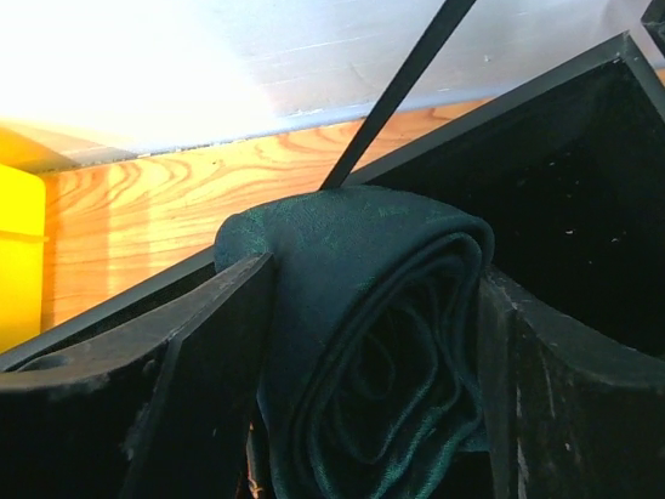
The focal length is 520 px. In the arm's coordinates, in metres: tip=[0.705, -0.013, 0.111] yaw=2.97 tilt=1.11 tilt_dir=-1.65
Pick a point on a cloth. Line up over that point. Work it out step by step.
Cloth: pixel (368, 396)
Where the gripper would land: (369, 267)
Gap right in the picture ≈ 0.000 m
Gap up in the picture ≈ -0.036 m
Picture right, in the arm's axes = (cos(yaw), sin(yaw)) = (cos(2.97), sin(2.97)) = (-0.985, 0.171)
Picture up, in the arm's axes = (-sin(yaw), cos(yaw)) = (-0.171, -0.985)
Move = gap right · picture right + gap up · picture up = 0.000 · (-0.985, 0.171) + (-0.036) · (-0.171, -0.985) = (0.006, 0.035) m
Target = tip + move = (0.705, -0.013) + (0.006, 0.035) = (0.711, 0.022) m
Distance to move = √(0.006² + 0.035²) = 0.036 m
Lined up to begin with (within 0.02 m)? 0.036 ≥ 0.02, so no
